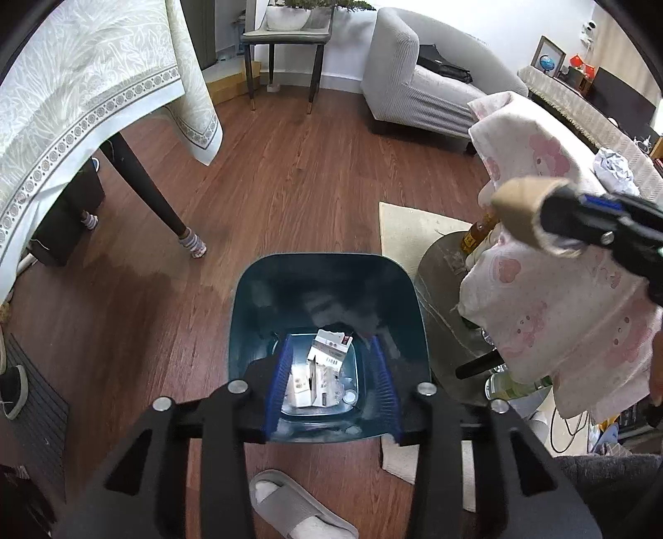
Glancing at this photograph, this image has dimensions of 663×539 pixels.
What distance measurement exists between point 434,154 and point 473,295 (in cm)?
104.6

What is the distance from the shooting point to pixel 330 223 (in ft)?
2.377

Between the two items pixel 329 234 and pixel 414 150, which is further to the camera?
pixel 414 150

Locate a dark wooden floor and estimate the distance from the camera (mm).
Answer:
(290, 174), 821 mm

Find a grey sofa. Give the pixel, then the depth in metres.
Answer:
[414, 83], 0.753 metres

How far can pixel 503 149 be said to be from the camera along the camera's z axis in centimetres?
20.7

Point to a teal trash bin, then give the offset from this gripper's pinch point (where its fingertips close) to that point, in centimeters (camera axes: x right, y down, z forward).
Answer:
[327,290], offset (-0.2, -0.9, 27.6)

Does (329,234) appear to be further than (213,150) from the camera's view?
Yes

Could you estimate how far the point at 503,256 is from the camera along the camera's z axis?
200 mm

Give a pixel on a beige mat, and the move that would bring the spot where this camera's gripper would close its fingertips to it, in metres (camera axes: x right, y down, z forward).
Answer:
(414, 232), offset (0.264, -0.164, 0.618)

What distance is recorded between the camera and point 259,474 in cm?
37.3

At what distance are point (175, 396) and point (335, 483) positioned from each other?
0.387m

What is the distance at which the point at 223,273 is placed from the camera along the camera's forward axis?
1.988ft

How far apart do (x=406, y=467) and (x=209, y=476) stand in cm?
52.9

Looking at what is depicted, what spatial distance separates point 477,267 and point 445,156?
1061mm

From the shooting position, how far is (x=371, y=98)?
92.7 cm

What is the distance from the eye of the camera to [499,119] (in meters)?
0.192

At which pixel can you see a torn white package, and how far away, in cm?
(327,361), 51.9 cm

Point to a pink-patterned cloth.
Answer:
(560, 315)

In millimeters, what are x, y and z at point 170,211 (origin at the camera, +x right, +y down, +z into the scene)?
(-347, -138, 469)

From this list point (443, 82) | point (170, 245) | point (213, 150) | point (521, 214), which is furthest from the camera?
point (443, 82)

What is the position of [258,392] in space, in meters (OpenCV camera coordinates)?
(-0.025, 0.042, 0.082)

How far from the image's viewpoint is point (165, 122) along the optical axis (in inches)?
39.66
